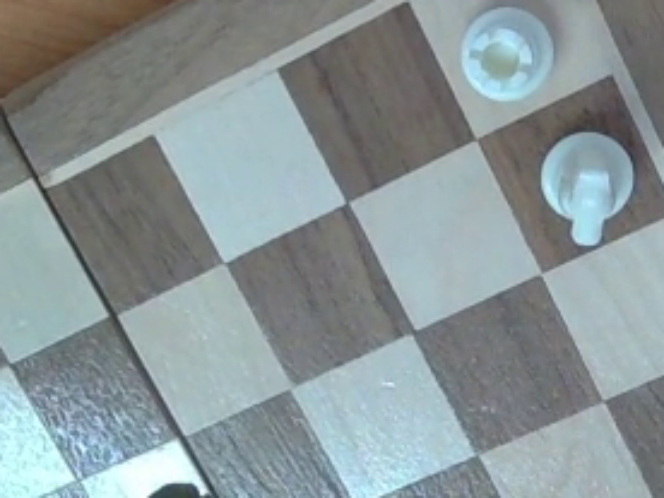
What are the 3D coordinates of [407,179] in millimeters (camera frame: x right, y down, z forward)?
(16, -14, 192)

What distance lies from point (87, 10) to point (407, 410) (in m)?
0.12

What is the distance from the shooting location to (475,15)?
0.18 meters

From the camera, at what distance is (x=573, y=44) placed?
0.584ft

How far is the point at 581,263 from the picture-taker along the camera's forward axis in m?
0.19

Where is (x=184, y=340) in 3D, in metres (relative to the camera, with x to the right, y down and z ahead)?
(-0.031, 0.020, 0.212)

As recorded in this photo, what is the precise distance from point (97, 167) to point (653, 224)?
0.12 metres

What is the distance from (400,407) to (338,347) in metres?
0.02

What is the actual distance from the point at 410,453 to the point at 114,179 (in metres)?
0.09

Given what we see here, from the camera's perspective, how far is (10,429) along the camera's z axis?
0.23 meters

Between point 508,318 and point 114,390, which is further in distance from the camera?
point 114,390

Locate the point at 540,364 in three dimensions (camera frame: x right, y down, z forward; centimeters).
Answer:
(4.4, 2.4, 19.5)

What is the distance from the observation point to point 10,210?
0.21m

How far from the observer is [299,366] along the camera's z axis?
20.7 cm

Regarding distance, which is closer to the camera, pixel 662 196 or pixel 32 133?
pixel 662 196

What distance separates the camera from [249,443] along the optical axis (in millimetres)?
214

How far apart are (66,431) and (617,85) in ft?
0.47

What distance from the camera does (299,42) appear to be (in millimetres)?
190

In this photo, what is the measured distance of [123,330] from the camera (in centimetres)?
21.4

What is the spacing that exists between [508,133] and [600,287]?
0.121 feet
